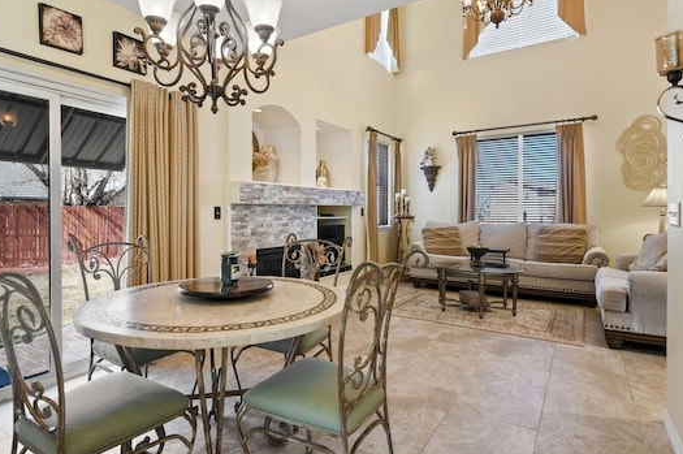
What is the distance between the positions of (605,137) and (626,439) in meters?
4.75

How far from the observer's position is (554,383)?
8.82 feet

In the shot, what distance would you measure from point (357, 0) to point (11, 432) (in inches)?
134

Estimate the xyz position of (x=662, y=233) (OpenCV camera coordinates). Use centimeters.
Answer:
(330, 6, 421)

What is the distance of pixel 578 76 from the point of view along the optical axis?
571cm

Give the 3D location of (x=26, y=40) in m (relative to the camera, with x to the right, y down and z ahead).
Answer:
(-1.94, -1.15, 2.19)

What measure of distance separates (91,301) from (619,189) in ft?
20.7

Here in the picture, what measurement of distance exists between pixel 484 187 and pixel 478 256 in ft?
7.11

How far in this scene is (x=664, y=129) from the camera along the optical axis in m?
5.22

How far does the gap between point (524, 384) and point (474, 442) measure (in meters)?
0.88

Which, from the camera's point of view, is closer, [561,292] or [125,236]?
[125,236]

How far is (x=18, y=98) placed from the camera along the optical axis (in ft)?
7.54

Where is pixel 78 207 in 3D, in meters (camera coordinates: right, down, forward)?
(-1.99, -0.15, 2.73)

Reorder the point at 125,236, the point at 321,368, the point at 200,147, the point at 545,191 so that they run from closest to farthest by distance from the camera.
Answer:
the point at 321,368 < the point at 125,236 < the point at 200,147 < the point at 545,191

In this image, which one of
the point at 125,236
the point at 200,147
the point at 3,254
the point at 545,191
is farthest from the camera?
the point at 545,191

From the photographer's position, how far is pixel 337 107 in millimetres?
5333

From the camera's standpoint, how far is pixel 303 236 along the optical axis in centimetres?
469

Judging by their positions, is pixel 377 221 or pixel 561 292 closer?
pixel 561 292

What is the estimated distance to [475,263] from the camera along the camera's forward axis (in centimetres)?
455

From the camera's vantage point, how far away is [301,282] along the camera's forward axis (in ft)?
7.06

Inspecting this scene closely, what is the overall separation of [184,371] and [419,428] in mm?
1650

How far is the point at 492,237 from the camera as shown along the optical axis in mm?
5842

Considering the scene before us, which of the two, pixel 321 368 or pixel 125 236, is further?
pixel 125 236
